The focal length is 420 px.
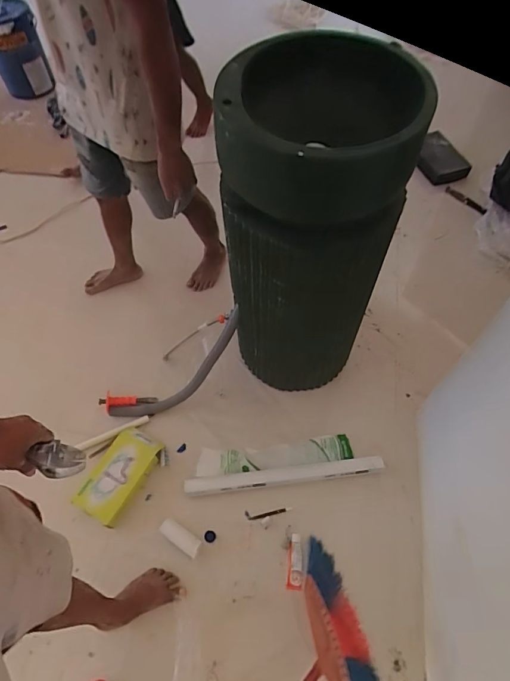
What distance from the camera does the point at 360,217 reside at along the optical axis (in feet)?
2.581

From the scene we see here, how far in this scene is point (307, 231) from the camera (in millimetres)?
794

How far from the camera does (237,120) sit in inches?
28.07

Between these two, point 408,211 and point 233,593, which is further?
point 408,211

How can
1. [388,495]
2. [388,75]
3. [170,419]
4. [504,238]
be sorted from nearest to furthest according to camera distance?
[388,75], [388,495], [170,419], [504,238]

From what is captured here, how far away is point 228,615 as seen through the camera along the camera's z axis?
1.108m

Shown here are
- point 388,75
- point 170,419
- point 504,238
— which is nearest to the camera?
point 388,75

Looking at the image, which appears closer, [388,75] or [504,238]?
[388,75]

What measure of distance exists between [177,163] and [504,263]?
4.348 ft

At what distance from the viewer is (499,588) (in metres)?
1.052

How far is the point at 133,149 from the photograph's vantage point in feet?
3.290

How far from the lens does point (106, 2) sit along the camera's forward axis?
2.335 feet

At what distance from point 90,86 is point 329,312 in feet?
2.380

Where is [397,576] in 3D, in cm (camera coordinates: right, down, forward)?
(38.6, 64.1, 114.2)

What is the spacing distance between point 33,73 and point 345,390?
2.083 m

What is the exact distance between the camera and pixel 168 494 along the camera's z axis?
124.9 centimetres

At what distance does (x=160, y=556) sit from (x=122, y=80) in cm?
116.3

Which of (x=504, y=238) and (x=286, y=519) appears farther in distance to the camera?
(x=504, y=238)

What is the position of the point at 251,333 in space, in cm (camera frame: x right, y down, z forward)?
(-0.9, -2.2, 121.9)

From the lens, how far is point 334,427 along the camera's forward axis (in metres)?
1.364

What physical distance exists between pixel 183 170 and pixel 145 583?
3.459ft

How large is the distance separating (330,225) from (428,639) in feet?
3.435

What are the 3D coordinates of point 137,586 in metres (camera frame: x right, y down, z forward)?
(-0.309, 0.648, 1.110)
